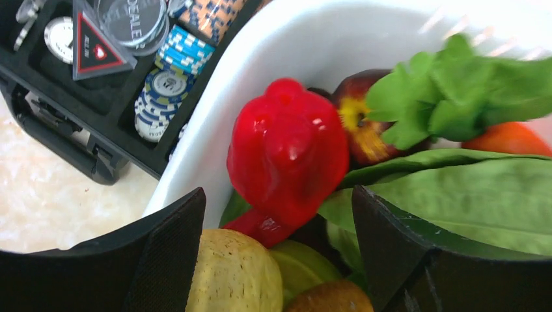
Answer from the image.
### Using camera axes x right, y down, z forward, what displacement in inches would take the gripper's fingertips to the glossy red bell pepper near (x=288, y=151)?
(0.1, -0.8, -0.8)

